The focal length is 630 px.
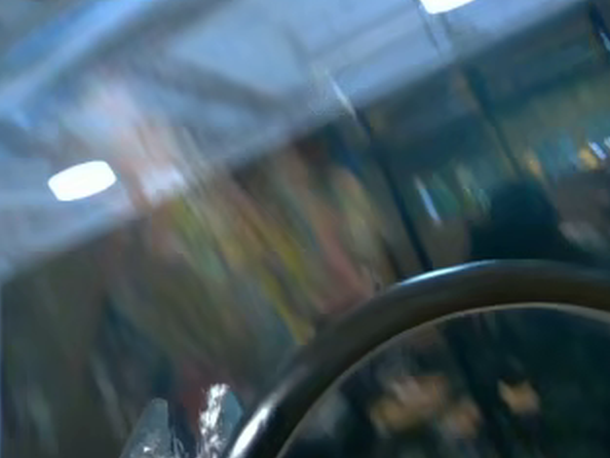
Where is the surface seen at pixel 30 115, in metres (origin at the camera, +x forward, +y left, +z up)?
(0.655, 0.302, 0.126)

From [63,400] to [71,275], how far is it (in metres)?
0.12

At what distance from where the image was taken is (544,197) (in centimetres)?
52.0

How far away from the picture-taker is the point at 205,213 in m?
0.58

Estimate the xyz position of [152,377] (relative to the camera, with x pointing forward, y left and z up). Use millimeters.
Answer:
(571, 141, -137)

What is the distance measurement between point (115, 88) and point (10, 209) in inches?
7.00

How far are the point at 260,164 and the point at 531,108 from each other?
219mm

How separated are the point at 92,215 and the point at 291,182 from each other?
8.32 inches

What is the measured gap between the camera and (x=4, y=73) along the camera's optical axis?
0.67 meters

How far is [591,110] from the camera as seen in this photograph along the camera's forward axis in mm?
519

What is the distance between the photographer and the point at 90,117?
0.64 m

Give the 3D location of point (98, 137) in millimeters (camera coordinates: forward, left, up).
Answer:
(630, 214, 95)

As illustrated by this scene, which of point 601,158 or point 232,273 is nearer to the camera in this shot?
point 601,158

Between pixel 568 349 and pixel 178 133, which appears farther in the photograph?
pixel 178 133

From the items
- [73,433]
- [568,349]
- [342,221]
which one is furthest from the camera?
[73,433]

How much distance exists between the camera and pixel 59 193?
636 millimetres

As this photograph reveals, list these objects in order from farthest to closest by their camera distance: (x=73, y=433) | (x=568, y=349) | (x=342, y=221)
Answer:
(x=73, y=433) → (x=342, y=221) → (x=568, y=349)

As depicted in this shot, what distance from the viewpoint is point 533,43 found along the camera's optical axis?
0.53m

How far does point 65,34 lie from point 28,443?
438mm

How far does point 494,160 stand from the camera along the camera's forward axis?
533 millimetres

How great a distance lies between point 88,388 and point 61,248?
14.3 centimetres

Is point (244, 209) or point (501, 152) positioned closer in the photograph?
point (501, 152)

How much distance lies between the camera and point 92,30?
644 millimetres
